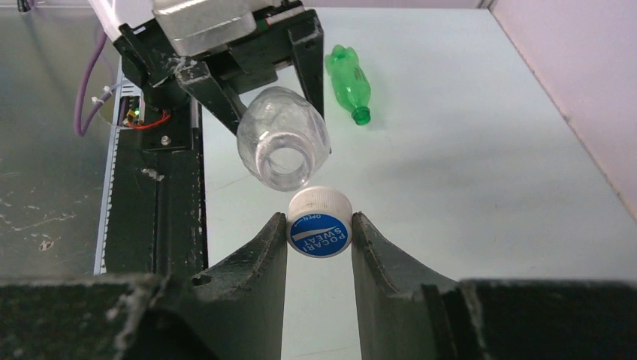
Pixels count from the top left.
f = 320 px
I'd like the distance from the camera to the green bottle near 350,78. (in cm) Relative to the camera, the green bottle near 350,78 sits at a depth of 54.2 cm.
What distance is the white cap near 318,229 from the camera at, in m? The estimated depth of the white cap near 318,229 from the camera is 0.131 m.
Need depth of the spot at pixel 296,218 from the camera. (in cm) The spot at pixel 296,218 has a depth from the camera of 13.0 cm.
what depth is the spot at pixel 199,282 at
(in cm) The spot at pixel 199,282 sits 7.2 cm from the camera.
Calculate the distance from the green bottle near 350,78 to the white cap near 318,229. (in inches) The 3D distance between the green bottle near 350,78 and the white cap near 318,229 comes to 18.0 in.
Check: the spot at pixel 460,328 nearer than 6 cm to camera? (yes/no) yes
